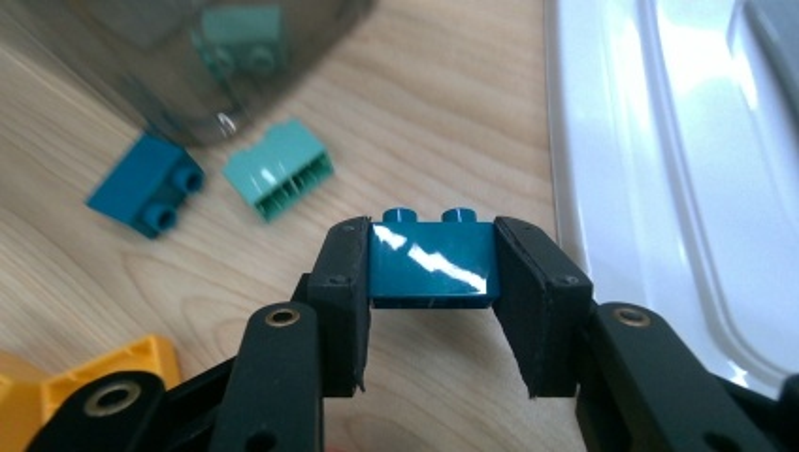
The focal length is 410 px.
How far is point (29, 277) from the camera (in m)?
0.142
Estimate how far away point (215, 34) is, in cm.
12.1
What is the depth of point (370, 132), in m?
0.158
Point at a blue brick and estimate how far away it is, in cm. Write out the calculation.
Position in the image: (140, 194)
Edges: (122, 223), (181, 149)
Size in pixels = sqrt((181 - 122)^2 + (223 - 149)^2) = 95 px
Physical size: about 3.1 cm
Distance from the camera = focal length * physical size / size in pixels = 410 * 3.1 / 95 = 13.4 cm
